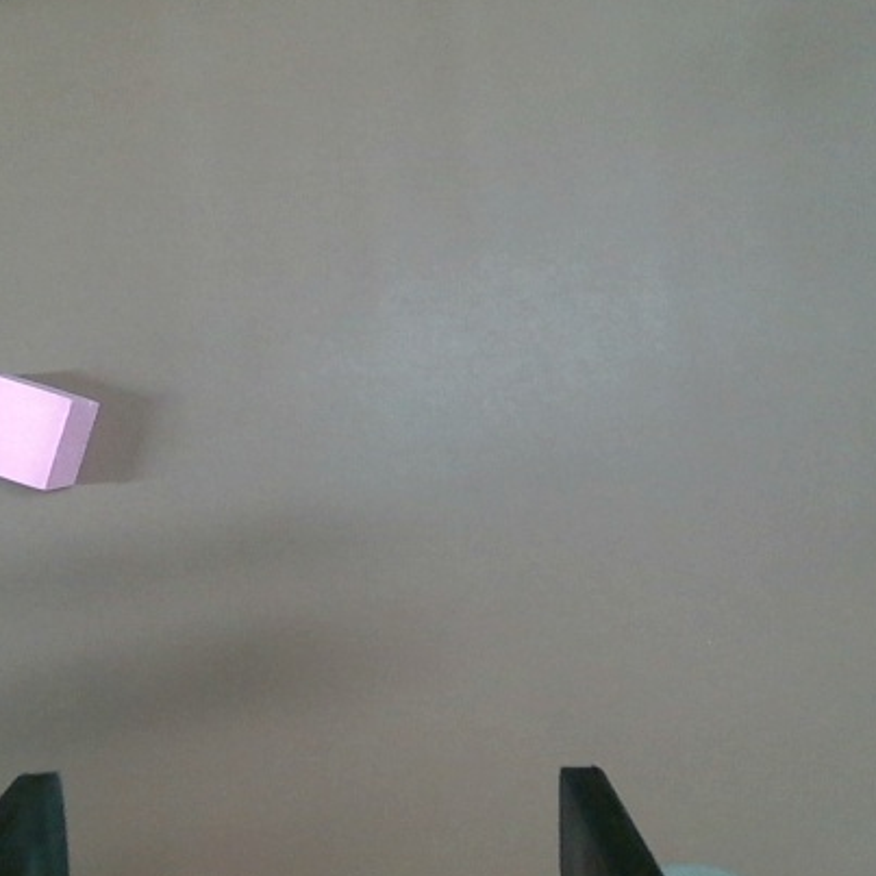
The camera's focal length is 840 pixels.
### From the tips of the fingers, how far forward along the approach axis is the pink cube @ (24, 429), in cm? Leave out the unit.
36.0

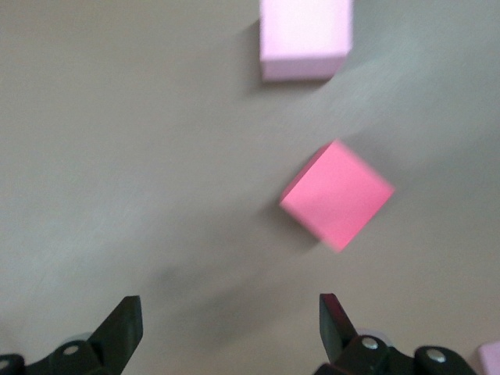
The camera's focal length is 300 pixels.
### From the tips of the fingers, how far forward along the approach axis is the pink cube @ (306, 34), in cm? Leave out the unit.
7.1

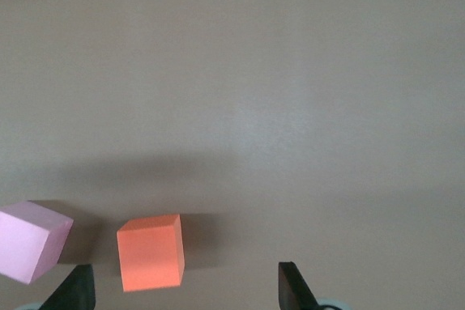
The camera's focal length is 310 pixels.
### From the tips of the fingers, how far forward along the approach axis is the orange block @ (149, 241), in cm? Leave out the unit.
15.0

